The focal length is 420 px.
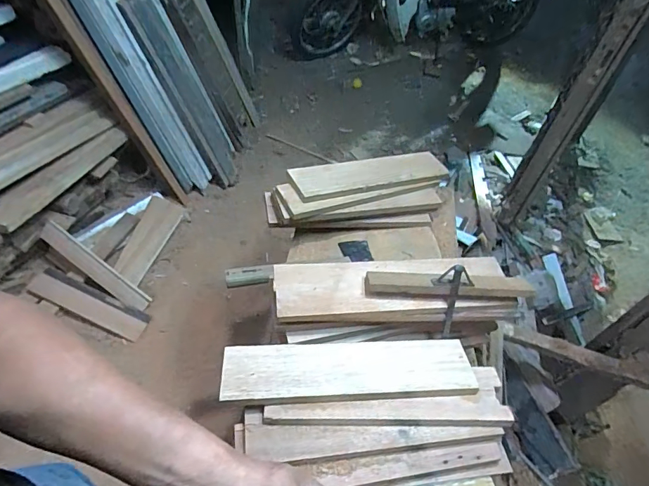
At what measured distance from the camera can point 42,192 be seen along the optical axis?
57.34 inches

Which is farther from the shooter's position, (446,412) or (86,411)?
(446,412)

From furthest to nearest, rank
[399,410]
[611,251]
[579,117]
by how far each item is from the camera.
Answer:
[611,251] → [579,117] → [399,410]

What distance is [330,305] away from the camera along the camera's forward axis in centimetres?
77.4

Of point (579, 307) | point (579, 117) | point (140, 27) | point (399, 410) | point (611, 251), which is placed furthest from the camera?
point (611, 251)

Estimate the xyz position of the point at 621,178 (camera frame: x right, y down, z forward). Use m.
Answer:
(1.652, -0.362, 2.365)

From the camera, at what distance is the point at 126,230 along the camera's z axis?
1.800 m

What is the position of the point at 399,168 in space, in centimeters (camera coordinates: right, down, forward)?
(20.5, -20.4, 115.9)

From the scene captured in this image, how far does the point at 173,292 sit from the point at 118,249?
0.329m

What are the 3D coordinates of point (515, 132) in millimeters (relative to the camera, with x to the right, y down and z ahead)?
(1165, -675, 2587)

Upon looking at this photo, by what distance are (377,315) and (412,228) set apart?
0.401 meters

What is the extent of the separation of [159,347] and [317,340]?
3.167 ft

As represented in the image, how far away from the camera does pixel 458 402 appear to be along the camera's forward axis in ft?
2.416

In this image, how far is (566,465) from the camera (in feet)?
3.613

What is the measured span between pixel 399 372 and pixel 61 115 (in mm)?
1615

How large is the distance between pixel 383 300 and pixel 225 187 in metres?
1.428

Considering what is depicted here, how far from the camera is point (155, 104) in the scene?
67.52 inches

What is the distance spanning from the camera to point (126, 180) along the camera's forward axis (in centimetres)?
192.0

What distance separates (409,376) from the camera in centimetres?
74.7

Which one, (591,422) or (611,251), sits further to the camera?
(611,251)

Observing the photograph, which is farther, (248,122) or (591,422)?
(248,122)

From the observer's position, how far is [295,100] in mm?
2538

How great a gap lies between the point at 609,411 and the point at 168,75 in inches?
89.61
